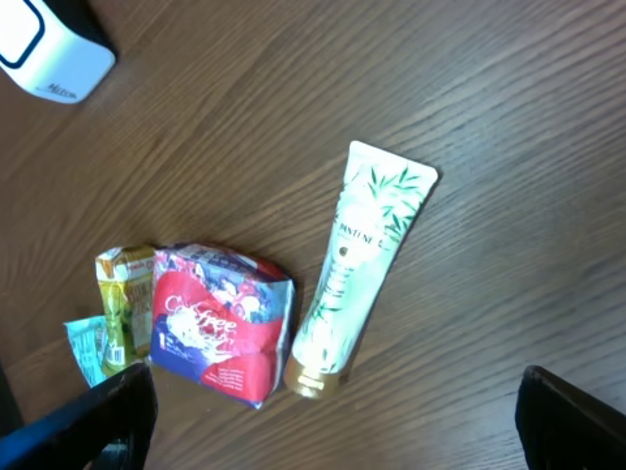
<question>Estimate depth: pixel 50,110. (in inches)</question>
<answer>Its depth is about 20.2 in.</answer>
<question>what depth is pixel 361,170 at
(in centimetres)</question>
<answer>Maybe 33.9 cm.</answer>
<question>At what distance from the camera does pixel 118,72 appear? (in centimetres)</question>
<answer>Approximately 45.9 cm.</answer>
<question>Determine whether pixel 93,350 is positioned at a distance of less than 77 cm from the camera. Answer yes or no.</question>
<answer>yes</answer>
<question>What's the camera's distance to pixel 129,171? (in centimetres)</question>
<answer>47.2 cm, roughly.</answer>
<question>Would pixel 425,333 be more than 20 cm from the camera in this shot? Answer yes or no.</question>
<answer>yes</answer>
